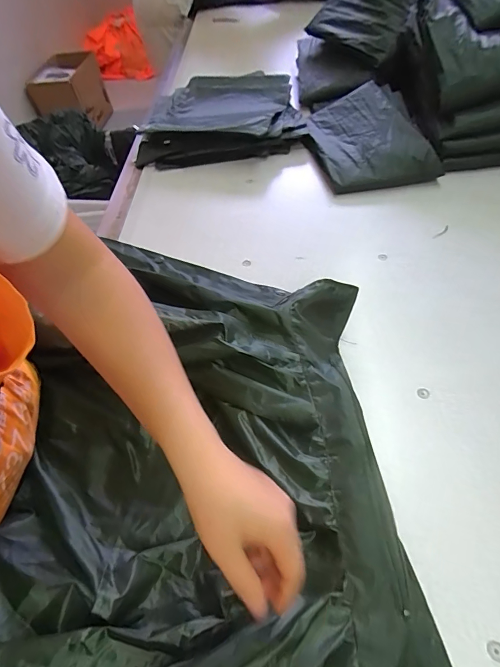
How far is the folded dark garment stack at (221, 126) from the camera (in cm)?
91.0
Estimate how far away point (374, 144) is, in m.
0.743
